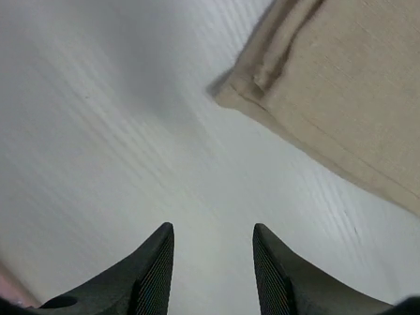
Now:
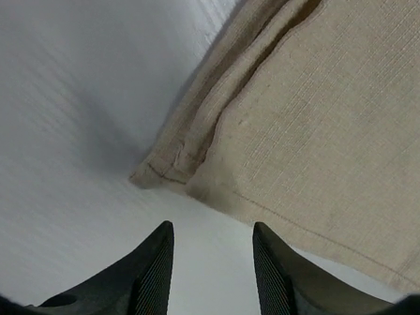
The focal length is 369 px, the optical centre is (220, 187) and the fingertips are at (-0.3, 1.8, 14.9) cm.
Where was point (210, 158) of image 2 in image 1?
[283, 77]
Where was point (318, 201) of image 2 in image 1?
[370, 129]
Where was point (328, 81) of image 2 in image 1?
[385, 10]
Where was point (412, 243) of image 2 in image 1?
out of view
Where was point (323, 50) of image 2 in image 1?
out of view
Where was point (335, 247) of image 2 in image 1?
[382, 180]
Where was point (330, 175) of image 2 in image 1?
[382, 104]
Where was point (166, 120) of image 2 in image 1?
[246, 45]
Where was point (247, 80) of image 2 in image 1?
[319, 4]
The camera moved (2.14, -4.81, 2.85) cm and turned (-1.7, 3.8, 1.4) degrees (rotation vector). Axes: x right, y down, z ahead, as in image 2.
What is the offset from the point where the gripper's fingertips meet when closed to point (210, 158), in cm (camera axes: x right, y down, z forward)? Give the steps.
Match in image 1: (283, 77)
Lens distortion: small
With the camera's turn undone = (283, 77) rotated by (1.7, -3.8, -1.4) degrees = (256, 65)
Disparity in y = 65 - 158 = -93 px
Pixels from centre = 65 - 187 = -122 px
Depth = (focal length * move down - pixels from centre * move ahead) / disparity = (369 * (-4.81) - (-122) * 2.85) / (-93) = (-1774.89 - (-347.7)) / (-93) = -1427.19 / (-93) = 15.3 cm
Right of the camera = (x - centre x) * depth / focal length = (210 - 220) * 15.3 / 369 = -0.4 cm
Down from the camera = (y - centre y) * depth / focal length = (158 - 187) * 15.3 / 369 = -1.2 cm
Offset = (right, down, depth) - fingertips = (-0.4, -1.2, 15.3) - (-0.3, 1.8, 14.9) = (-0.1, -3.0, 0.4) cm
Between the fingers? no
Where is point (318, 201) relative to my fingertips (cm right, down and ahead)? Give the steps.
Match in image 1: (370, 129)
Lens distortion: small
With the camera's turn undone = (370, 129) rotated by (1.7, -3.8, -1.4) degrees = (341, 116)
Disparity in y = 116 - 201 = -85 px
Pixels from centre = 116 - 187 = -71 px
Depth = (focal length * move down - pixels from centre * move ahead) / disparity = (369 * (-4.81) - (-71) * 2.85) / (-85) = (-1774.89 - (-202.35)) / (-85) = -1572.54 / (-85) = 18.5 cm
Right of the camera = (x - centre x) * depth / focal length = (318 - 220) * 18.5 / 369 = 4.9 cm
Down from the camera = (y - centre y) * depth / focal length = (201 - 187) * 18.5 / 369 = 0.7 cm
Offset = (right, down, depth) - fingertips = (4.9, 0.7, 18.5) - (-0.3, 1.8, 14.9) = (5.2, -1.1, 3.6) cm
Between the fingers? no
